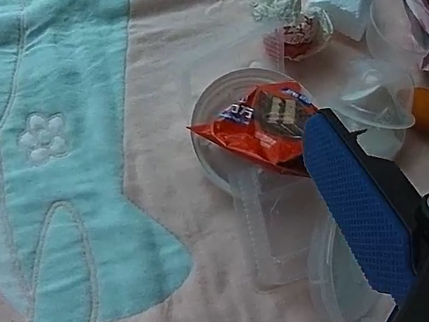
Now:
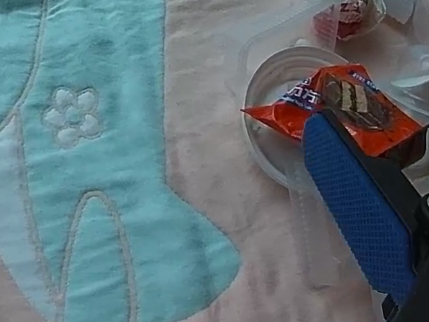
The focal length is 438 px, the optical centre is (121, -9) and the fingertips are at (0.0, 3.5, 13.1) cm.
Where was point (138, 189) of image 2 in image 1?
[99, 199]
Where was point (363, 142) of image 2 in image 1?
[279, 151]
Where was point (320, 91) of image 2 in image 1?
[255, 107]
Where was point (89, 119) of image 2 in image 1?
[58, 140]
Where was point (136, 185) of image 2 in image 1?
[96, 196]
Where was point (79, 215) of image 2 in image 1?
[48, 221]
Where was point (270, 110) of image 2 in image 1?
[210, 126]
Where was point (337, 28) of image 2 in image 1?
[283, 50]
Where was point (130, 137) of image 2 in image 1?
[92, 154]
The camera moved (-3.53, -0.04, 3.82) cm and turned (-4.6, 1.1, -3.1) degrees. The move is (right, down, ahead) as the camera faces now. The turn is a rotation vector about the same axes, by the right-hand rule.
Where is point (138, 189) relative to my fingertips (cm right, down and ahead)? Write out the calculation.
Same point in image 1: (99, 199)
Lens distortion: too large to triangulate
Estimated depth ≈ 22.7 cm
Right of the camera ≈ 1.0 cm
Down from the camera ≈ 11.0 cm
Offset = (right, down, depth) - fingertips = (1.0, 11.0, 22.7) - (0.0, 3.5, 13.1) = (1.0, 7.5, 9.6) cm
Between the fingers? no
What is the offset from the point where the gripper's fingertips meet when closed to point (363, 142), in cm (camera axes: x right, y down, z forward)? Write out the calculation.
Same point in image 1: (279, 151)
Lens distortion: too large to triangulate
Estimated depth ≈ 15.9 cm
Right of the camera ≈ 10.4 cm
Down from the camera ≈ 6.5 cm
Offset = (right, down, depth) - fingertips = (10.4, 6.5, 15.9) - (0.0, 3.5, 13.1) = (10.4, 3.0, 2.8) cm
Between the fingers? no
